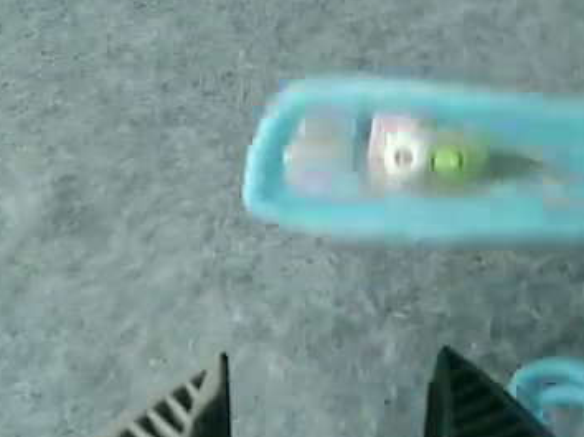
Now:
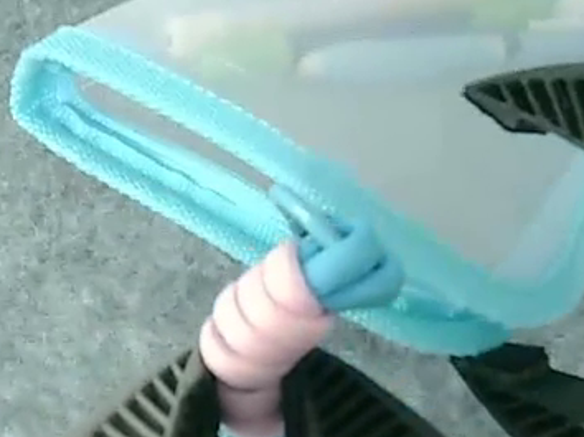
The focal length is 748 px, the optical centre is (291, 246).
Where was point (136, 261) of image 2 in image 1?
[289, 294]
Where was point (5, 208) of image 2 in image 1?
[183, 224]
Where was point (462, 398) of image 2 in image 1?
out of view
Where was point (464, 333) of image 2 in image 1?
moved
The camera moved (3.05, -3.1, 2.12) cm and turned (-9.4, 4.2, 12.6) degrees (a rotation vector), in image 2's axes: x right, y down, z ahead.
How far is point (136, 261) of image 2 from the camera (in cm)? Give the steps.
Same point in image 1: (289, 294)
Lens distortion: small
With the camera's turn undone = (289, 294) rotated by (9.4, -4.2, -12.6) degrees = (231, 177)
Shift in x = 231 - 136 = 95 px
Pixels from centre = 231 - 291 = -60 px
Depth = (focal length * move right - pixels from centre * move ahead) / shift = (748 * 3.05 - (-60) * 2.12) / 95 = (2281.4 - (-127.2)) / 95 = 2408.6 / 95 = 25.4 cm
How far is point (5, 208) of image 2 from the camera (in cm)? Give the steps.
Same point in image 1: (183, 224)
Lens distortion: small
With the camera's turn undone = (183, 224) rotated by (9.4, -4.2, -12.6) degrees = (108, 130)
Shift in x = 108 - 5 = 103 px
Pixels from centre = 108 - 291 = -183 px
Depth = (focal length * move right - pixels from centre * move ahead) / shift = (748 * 3.05 - (-183) * 2.12) / 103 = (2281.4 - (-387.96)) / 103 = 2669.36 / 103 = 25.9 cm
